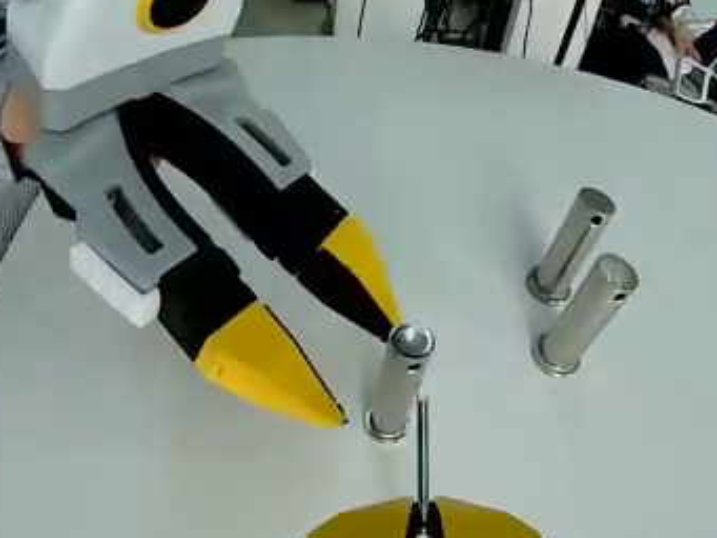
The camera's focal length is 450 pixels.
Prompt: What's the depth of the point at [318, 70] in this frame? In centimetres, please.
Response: That's 39.5 centimetres.

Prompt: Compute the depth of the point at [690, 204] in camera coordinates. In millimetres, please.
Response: That's 316 millimetres.

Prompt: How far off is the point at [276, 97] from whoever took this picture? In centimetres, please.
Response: Depth: 35.0 centimetres.

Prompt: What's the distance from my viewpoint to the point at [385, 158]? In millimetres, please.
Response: Somewhere near 297 millimetres.

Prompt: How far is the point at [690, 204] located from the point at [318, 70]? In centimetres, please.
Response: That's roughly 36.6 centimetres.

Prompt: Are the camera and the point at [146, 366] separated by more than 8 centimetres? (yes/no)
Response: Yes

